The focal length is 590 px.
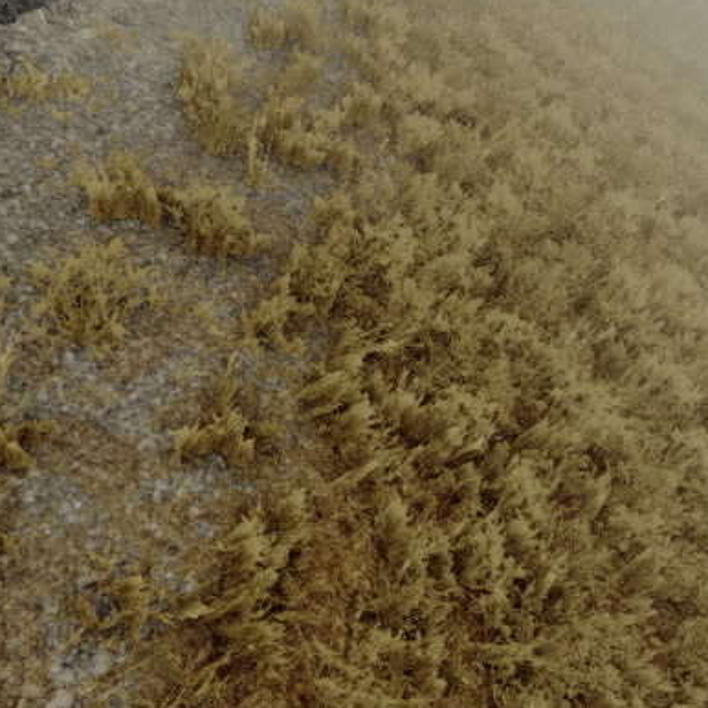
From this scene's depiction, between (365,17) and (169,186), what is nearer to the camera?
(169,186)

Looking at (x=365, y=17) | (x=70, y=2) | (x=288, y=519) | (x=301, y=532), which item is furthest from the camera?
(x=365, y=17)

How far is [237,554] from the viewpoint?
3.20 meters

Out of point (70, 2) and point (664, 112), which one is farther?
point (664, 112)

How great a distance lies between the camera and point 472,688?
3203 mm

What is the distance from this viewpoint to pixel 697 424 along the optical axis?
5413 mm

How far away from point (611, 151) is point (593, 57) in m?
3.46

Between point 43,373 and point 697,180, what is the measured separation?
8416 millimetres

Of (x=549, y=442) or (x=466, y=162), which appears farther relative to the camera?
(x=466, y=162)

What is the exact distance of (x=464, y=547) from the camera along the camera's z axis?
378cm

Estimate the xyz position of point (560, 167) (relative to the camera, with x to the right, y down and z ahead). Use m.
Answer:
(2.70, -2.43, 7.27)

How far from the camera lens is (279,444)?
12.4 ft

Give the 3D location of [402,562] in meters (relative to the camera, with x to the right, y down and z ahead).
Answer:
(0.31, 1.22, 3.56)

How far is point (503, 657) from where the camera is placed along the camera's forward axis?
10.9 feet

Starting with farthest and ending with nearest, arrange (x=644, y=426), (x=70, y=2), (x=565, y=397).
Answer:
(x=70, y=2), (x=644, y=426), (x=565, y=397)

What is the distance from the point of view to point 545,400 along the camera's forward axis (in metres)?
4.86

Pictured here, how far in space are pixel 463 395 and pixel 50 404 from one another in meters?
2.47

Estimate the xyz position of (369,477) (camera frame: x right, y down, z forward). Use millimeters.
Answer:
(122, 801, 3929)

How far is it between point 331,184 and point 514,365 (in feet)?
7.73

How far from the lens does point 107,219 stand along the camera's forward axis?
423 cm

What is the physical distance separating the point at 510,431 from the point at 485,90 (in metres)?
4.88

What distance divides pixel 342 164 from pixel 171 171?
5.23ft

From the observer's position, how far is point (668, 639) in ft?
13.3
